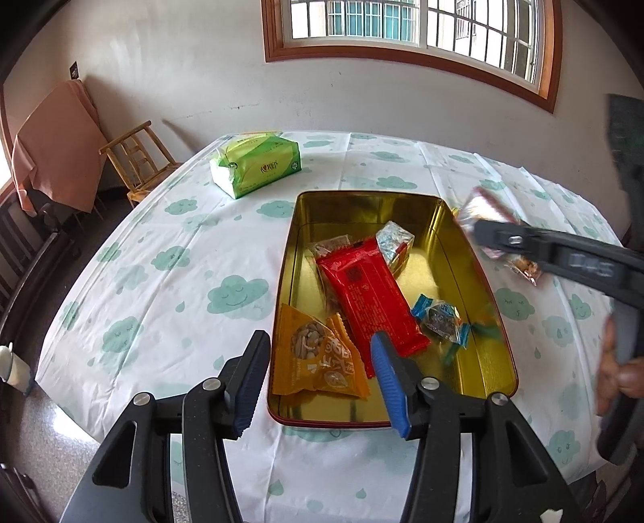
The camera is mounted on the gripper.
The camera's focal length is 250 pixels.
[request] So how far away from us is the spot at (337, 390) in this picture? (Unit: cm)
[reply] 16.6 centimetres
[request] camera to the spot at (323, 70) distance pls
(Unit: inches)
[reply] 35.0 inches
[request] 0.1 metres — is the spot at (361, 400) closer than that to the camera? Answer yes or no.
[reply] no
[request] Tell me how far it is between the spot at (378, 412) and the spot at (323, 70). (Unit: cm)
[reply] 129.4 centimetres
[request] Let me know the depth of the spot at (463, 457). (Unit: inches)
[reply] 5.0 inches
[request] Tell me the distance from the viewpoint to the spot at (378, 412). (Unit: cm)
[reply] 16.5 centimetres
